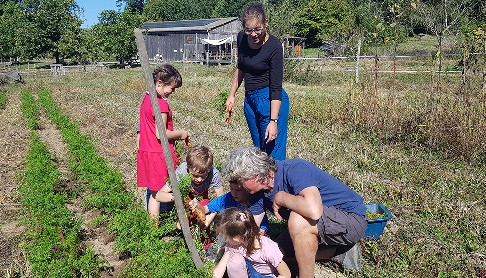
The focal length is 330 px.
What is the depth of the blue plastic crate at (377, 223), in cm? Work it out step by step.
Edges: (376, 203), (376, 237)
Physical span ≈ 28.5 cm
Span in pixels = 237 - 203 = 34 px
Depth = focal length · physical span / span in pixels = 330 · 28.5 / 34 = 276.6 cm
